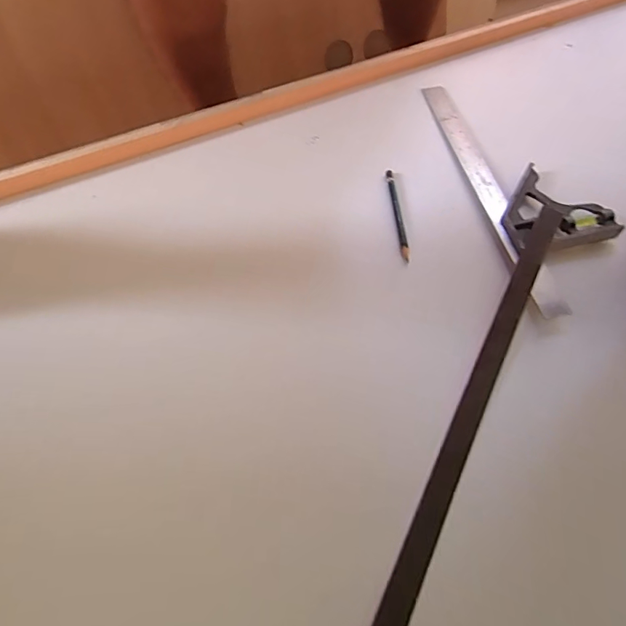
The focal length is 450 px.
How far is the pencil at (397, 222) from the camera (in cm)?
43.7
